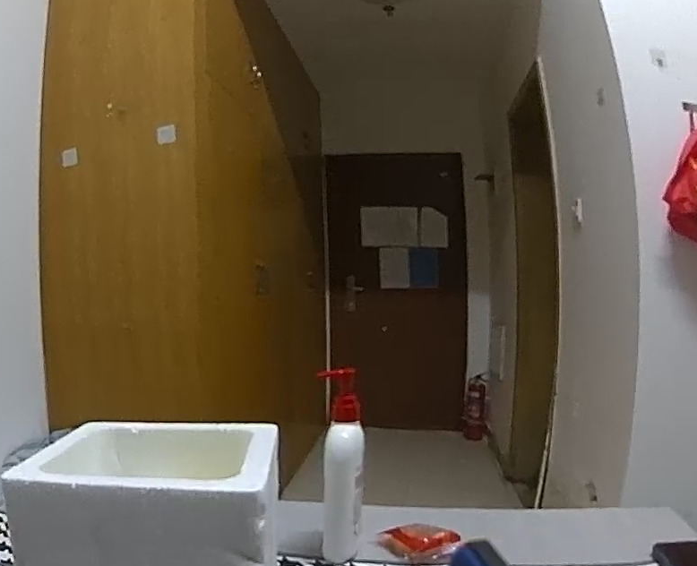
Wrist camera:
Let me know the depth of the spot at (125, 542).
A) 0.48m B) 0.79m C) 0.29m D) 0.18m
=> C)
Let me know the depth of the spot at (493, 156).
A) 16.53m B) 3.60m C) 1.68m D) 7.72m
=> B)
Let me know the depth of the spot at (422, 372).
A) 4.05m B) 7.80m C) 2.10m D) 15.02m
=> A)
